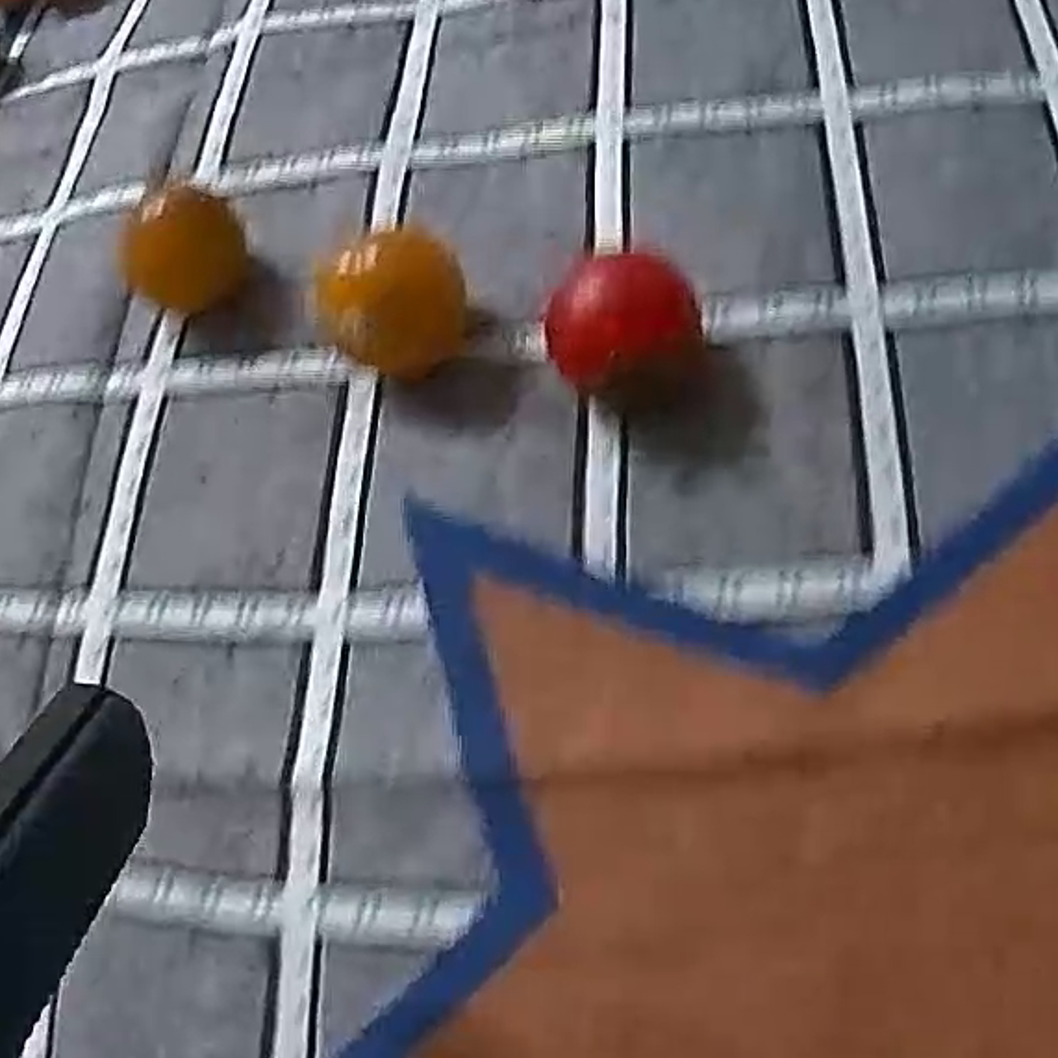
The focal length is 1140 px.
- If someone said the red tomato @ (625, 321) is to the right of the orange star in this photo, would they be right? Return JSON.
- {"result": "no"}
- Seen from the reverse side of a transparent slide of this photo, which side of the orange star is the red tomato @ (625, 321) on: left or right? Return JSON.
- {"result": "right"}
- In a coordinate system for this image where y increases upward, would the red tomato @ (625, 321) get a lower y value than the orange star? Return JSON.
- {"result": "no"}
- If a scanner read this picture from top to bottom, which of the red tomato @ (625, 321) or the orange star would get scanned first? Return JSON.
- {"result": "the red tomato"}
